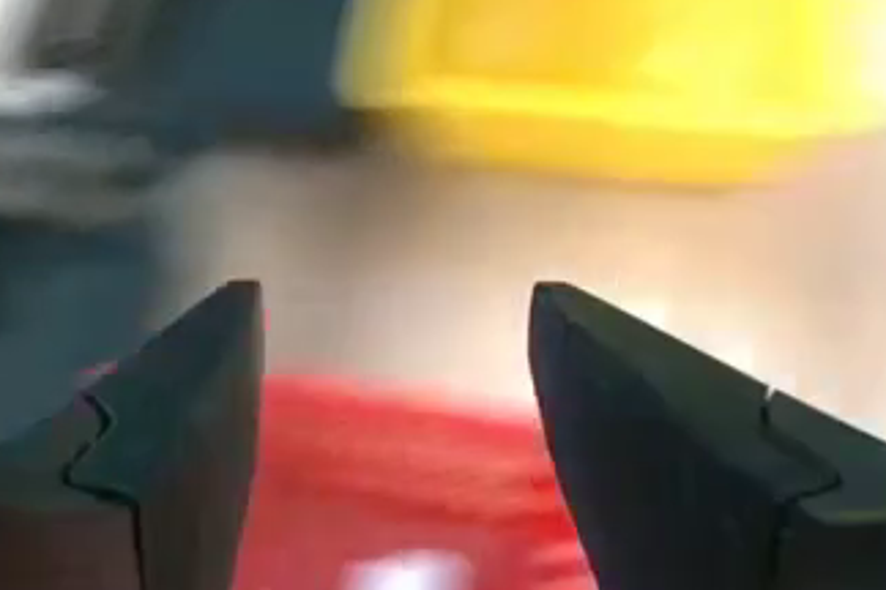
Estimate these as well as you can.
**Question:** To center the gripper on the red basket at pixel (425, 493), go left or right? Tell me briefly.
**Answer:** Right, no doubt.

**Question:** Vertically, in the tool's frame, how far is it from the tool tip's line to the red basket at pixel (425, 493)? Tell me briefly.
**Answer:** It's 88mm down.

**Question:** how far ahead of the gripper tips is the red basket at pixel (425, 493) along its axis
Tell me briefly.
**Answer:** Still 76mm.

